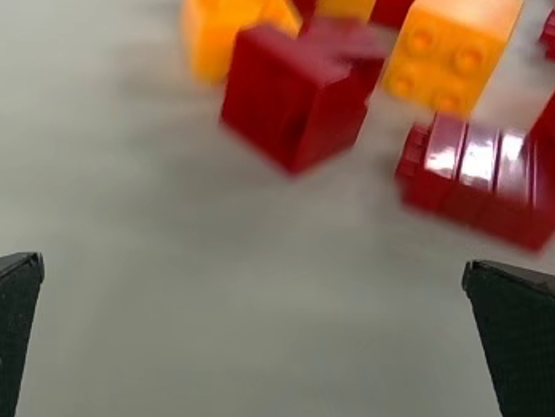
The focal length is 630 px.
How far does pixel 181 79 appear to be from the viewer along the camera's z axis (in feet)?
0.70

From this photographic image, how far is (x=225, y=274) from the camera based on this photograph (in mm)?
150

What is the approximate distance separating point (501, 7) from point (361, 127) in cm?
7.1

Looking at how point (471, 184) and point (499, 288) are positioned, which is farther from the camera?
point (471, 184)

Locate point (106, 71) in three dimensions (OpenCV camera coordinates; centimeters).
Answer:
(-5.8, -4.6, 20.9)

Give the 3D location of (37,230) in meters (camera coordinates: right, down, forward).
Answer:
(-0.058, 0.005, 0.147)

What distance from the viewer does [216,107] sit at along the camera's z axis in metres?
0.20

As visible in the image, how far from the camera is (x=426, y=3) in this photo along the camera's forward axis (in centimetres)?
21.7

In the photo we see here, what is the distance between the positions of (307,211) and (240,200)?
0.02m

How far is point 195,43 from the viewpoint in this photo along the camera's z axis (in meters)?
0.21

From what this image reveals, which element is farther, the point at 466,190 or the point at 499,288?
the point at 466,190

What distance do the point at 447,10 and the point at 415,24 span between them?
0.036ft

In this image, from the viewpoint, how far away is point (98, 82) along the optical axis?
0.20 meters

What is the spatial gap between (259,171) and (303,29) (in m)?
0.05

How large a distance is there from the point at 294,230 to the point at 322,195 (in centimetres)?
1.9

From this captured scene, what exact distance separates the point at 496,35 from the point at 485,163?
0.05m

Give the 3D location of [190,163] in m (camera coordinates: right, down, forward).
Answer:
(-0.025, -0.013, 0.181)

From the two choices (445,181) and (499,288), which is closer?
(499,288)

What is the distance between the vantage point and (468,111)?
0.23 metres

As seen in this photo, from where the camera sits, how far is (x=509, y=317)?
9.4 cm

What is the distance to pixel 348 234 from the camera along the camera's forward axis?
17.2cm
